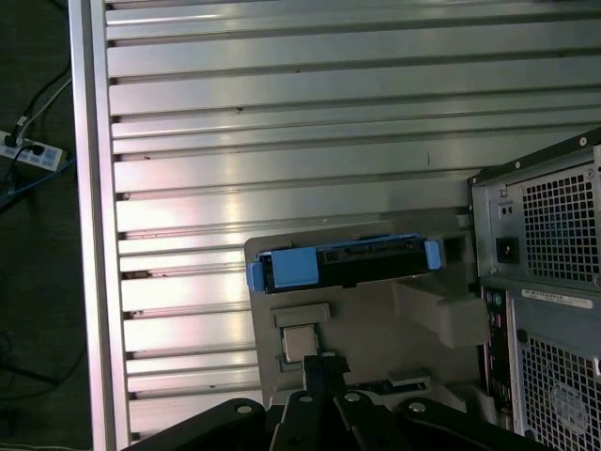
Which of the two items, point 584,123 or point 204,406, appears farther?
point 584,123

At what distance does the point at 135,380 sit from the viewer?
14.52 inches

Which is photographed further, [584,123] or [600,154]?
[584,123]

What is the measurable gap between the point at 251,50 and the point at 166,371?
33.9 centimetres

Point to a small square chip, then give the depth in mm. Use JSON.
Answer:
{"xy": [300, 343], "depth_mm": 356}

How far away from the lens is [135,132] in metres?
0.380

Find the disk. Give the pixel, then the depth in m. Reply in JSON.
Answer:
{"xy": [342, 266], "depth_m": 0.222}

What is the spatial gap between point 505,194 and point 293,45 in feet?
0.845

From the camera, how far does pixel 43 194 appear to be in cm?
119.0

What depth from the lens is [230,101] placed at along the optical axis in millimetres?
384

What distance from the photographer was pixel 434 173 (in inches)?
15.21

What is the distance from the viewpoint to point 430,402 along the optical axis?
0.363ft

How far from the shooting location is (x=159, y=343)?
37.1cm

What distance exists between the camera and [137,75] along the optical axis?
38.3cm

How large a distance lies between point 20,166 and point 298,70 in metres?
1.202

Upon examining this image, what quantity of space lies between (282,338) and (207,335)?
0.077 meters

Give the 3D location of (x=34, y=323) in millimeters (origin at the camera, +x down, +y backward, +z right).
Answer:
(299, -1172, -840)

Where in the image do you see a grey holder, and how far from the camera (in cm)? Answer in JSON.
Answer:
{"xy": [375, 310], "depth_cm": 36.9}

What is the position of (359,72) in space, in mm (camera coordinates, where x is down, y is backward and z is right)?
(-164, -388, 64)
